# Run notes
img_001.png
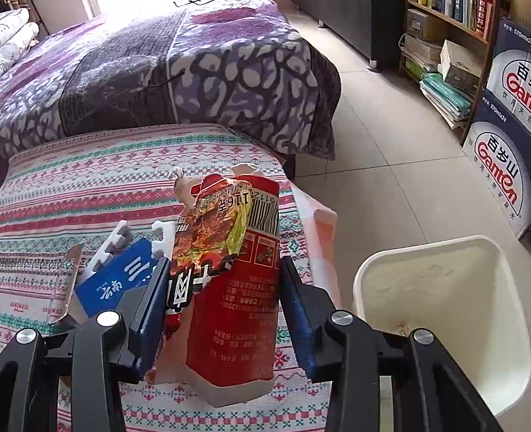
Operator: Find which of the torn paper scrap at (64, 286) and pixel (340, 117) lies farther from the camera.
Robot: pixel (340, 117)
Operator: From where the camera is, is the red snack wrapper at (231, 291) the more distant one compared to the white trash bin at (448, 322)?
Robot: no
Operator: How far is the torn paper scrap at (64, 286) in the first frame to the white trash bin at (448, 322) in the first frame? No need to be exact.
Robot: 0.57 metres
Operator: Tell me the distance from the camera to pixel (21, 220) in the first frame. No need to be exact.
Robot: 0.34 metres
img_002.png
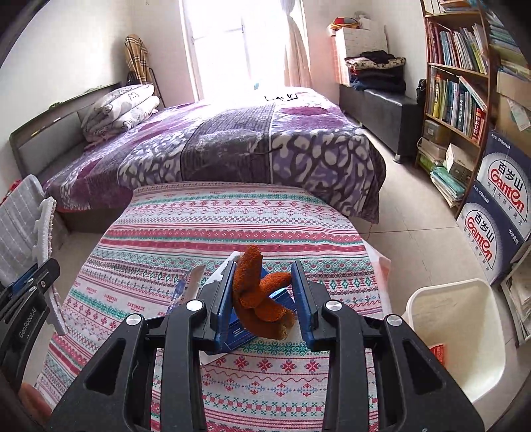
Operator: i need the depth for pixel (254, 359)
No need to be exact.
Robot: 0.20 metres
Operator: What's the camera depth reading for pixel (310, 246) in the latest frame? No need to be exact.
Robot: 0.33 metres
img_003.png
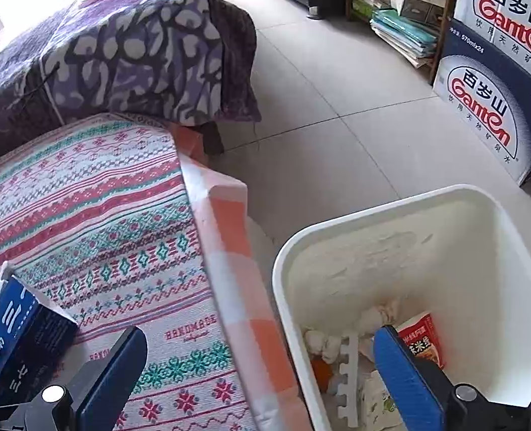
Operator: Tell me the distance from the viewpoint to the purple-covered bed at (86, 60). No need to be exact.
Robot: 0.37 metres
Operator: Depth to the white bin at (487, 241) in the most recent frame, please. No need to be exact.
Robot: 0.24 metres
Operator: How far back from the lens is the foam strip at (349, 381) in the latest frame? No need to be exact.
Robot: 0.34 metres
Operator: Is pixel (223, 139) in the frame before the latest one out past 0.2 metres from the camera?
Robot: yes
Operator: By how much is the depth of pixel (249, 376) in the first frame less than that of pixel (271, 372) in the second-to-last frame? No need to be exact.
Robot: 0.10 metres
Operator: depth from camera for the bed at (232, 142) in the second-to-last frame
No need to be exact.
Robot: 0.52 metres
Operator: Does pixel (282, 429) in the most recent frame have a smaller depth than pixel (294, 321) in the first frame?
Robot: no
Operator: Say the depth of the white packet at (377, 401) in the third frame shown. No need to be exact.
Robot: 0.32 metres
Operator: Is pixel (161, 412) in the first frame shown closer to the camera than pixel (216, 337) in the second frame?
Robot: no
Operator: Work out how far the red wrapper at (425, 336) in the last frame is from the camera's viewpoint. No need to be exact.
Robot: 0.35 metres
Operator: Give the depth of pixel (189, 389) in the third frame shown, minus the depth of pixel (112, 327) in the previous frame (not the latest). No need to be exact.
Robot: -0.05 metres
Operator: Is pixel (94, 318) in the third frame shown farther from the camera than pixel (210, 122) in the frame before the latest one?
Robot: no
